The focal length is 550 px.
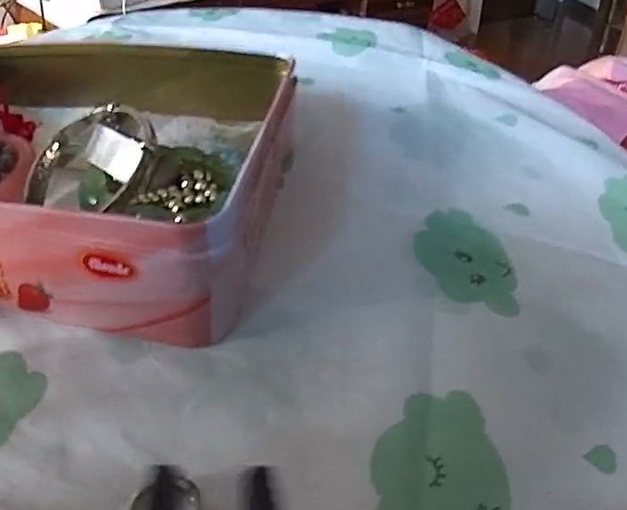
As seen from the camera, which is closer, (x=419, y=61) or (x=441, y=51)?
(x=419, y=61)

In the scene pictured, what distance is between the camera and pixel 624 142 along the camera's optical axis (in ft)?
1.514

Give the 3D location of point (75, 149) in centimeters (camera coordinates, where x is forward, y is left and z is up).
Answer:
(22.0, 10.2, 5.0)

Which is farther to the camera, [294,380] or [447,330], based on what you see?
[447,330]

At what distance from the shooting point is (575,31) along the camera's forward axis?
3627 millimetres

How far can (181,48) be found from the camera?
25.2cm

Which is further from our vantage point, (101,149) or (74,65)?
(74,65)

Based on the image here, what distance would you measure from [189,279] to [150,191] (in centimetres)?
6.4

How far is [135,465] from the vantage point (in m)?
0.134

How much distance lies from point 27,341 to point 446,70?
0.318 metres

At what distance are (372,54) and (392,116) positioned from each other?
0.270 feet

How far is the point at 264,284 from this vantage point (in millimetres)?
194

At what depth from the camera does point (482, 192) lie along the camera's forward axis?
0.848 ft

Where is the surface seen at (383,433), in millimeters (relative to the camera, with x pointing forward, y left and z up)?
(152, -22, -51)

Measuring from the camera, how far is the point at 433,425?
156 millimetres

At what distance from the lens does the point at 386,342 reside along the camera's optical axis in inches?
7.08

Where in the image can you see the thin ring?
[194,509]

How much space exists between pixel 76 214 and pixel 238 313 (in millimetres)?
64
